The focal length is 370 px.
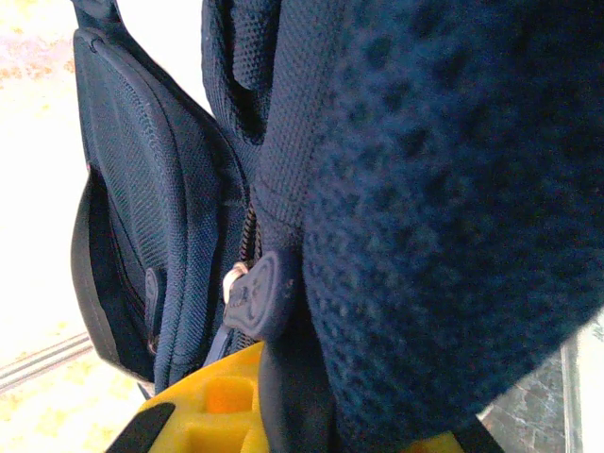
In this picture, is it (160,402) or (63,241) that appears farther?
(63,241)

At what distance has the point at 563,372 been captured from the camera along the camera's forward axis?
0.383ft

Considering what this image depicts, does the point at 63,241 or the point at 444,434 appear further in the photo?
the point at 63,241

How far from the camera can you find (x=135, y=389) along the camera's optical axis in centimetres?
75.1

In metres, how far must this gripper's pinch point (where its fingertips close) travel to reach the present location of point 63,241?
0.639

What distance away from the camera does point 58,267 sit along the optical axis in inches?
24.57

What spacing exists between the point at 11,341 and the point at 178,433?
2.738ft

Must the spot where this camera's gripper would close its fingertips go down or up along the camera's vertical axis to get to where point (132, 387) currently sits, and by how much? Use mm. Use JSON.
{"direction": "down", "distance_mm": 302}

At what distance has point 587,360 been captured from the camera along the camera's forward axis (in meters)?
0.109

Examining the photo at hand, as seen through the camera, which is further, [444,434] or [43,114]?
[43,114]

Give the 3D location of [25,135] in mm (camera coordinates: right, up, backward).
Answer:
(-352, 110, -457)

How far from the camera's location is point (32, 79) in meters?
0.422

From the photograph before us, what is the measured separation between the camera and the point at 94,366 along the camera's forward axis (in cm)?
76.4

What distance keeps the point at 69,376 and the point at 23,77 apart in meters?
0.599

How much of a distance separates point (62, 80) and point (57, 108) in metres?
0.037

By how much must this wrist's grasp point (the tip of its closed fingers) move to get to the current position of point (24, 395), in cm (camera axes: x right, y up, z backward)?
(-54.5, -29.8, -61.4)

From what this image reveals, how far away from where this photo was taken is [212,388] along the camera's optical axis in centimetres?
7.0

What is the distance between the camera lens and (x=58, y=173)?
0.512 meters

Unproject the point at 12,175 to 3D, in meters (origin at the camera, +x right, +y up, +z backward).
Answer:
(-0.386, 0.064, -0.481)

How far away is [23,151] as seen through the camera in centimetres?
46.8

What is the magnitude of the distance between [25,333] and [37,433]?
0.598 ft

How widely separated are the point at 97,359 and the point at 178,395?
86.3 cm

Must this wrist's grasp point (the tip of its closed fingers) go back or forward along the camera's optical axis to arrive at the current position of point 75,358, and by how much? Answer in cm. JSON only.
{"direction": "forward", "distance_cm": 67.3}

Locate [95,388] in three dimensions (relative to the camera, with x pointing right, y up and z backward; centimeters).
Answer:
(-42.4, -33.3, -73.8)

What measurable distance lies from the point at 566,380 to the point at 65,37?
1.739 ft

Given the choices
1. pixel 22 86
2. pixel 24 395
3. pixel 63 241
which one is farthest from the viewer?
pixel 24 395

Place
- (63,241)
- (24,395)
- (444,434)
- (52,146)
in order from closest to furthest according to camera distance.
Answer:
(444,434) → (52,146) → (63,241) → (24,395)
